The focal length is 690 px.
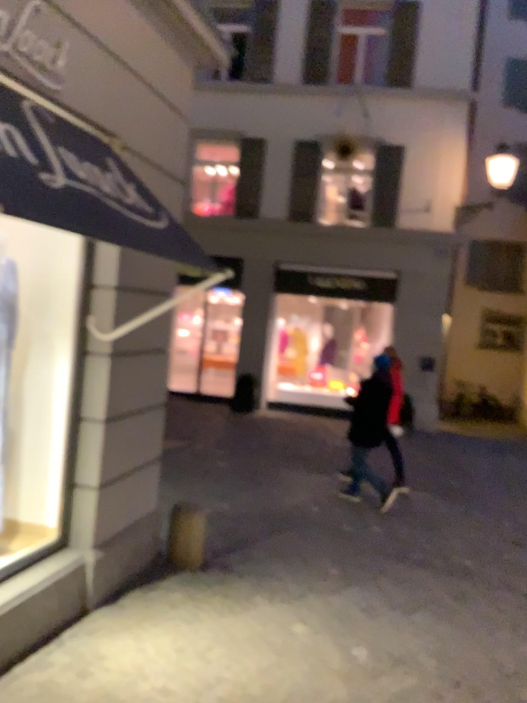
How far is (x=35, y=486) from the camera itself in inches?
167

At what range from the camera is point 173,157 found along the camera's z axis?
4.50m

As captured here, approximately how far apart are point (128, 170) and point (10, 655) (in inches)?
102

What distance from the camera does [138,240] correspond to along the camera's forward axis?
274 cm

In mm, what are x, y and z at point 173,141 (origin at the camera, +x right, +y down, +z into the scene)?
(-582, -1358, 4450)

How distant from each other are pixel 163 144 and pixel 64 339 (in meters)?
1.37

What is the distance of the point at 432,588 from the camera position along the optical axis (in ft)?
16.2

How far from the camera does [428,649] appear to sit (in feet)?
13.5

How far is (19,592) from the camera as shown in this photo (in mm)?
3490

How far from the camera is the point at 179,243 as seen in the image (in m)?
3.15

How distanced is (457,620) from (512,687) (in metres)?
0.73

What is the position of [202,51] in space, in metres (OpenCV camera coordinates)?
(-0.41, -1.98, 4.56)

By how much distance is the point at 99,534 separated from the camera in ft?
14.3

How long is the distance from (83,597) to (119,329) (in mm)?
1616

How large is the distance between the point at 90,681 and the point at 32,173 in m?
2.39

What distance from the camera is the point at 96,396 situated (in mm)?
4112

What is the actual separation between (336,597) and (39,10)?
3902 mm

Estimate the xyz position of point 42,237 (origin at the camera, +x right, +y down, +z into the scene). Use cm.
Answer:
(-134, -69, 416)
